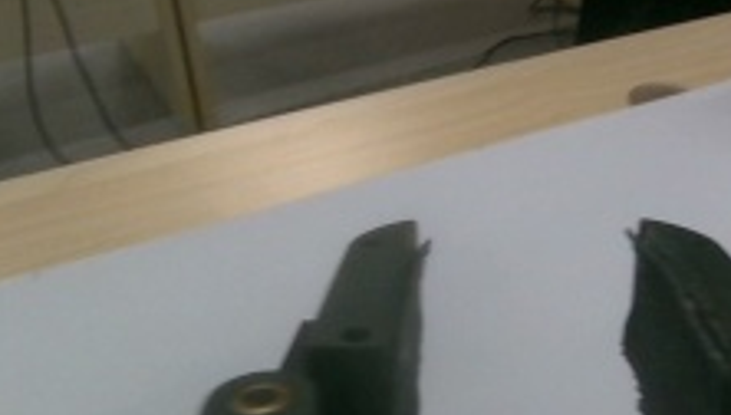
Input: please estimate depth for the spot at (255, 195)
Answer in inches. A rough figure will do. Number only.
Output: 14
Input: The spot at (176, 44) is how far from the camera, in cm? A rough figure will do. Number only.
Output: 143
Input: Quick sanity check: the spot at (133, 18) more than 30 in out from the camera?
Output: yes
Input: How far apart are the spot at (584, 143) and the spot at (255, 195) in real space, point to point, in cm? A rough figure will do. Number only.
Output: 17
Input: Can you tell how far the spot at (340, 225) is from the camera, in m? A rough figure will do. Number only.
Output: 0.31
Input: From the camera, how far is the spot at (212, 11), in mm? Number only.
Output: 1440
